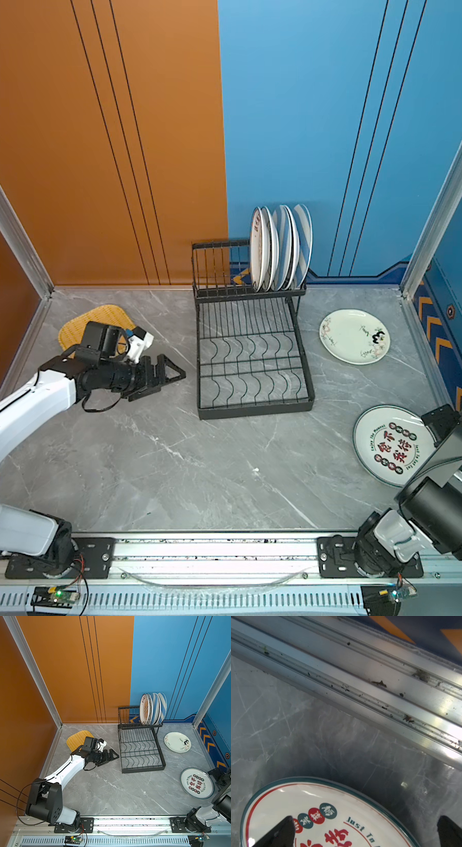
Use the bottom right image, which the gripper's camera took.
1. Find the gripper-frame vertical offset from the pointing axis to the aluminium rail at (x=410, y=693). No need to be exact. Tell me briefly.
Approximately 3 inches up.
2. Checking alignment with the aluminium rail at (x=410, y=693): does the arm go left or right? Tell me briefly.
Confirmed: right.
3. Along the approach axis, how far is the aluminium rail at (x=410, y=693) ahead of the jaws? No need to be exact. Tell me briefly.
Around 2 inches forward.
